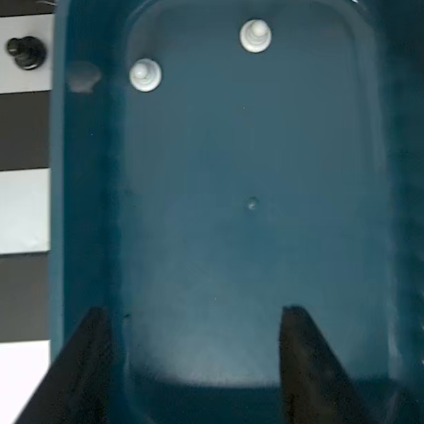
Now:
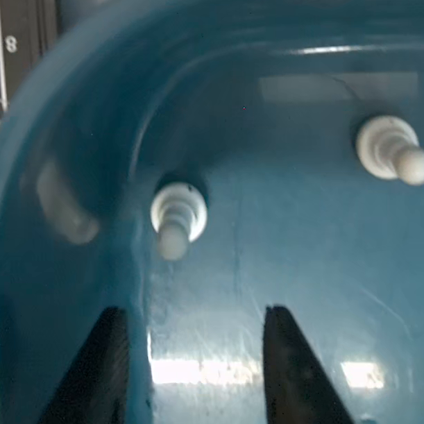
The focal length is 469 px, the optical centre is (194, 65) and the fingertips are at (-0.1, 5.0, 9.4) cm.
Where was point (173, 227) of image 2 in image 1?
[141, 70]
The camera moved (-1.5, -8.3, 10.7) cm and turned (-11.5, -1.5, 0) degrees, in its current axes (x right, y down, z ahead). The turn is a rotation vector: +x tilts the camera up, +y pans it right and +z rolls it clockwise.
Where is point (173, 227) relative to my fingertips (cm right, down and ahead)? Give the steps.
In image 1: (141, 70)
Lens distortion: small
Corrected for the turn = (141, 70) rotated by (11.5, 1.5, 0) degrees = (153, -25)
Parallax in y = -25 - 227 = -252 px
Pixels from centre = -25 - 65 = -90 px
Depth = (focal length * move down - pixels from centre * move ahead) / parallax = (469 * (-8.3) - (-90) * 10.7) / (-252) = (-3892.7 - (-963)) / (-252) = -2929.7 / (-252) = 11.6 cm
Right of the camera ~ -0.5 cm
Down from the camera ~ 3.7 cm
From the fingertips = (right, down, depth) - fingertips = (-0.5, 3.7, 11.6) - (-0.1, 5.0, 9.4) = (-0.4, -1.3, 2.2) cm
Between the fingers? no
